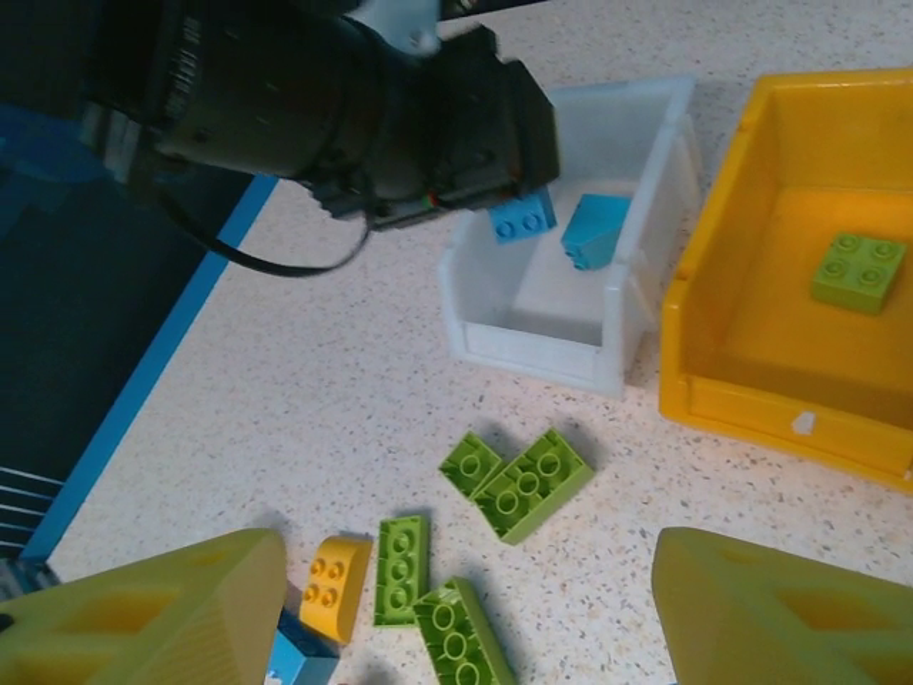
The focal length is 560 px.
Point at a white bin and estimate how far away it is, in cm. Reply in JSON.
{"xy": [531, 314], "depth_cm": 39.2}
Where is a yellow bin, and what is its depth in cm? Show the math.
Pixel: (772, 367)
Edge pixels: (786, 76), (786, 450)
Span in pixels = 450 - 76 = 374 px
Real span ≈ 18.5 cm
Depth = focal length × real span / span in pixels = 560 × 18.5 / 374 = 27.7 cm
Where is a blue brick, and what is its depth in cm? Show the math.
Pixel: (594, 229)
Edge pixels: (580, 269), (604, 196)
Span in pixels = √((604 - 580)² + (269 - 196)²) = 77 px
Real span ≈ 4.9 cm
Depth = focal length × real span / span in pixels = 560 × 4.9 / 77 = 35.6 cm
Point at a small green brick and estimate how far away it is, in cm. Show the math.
Pixel: (858, 271)
Edge pixels: (847, 307), (866, 238)
Span in pixels = √((866 - 847)² + (307 - 238)²) = 72 px
Real span ≈ 3.6 cm
Depth = focal length × real span / span in pixels = 560 × 3.6 / 72 = 28.0 cm
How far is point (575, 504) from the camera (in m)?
0.318
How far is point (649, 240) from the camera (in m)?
0.300
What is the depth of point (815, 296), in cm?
29.6
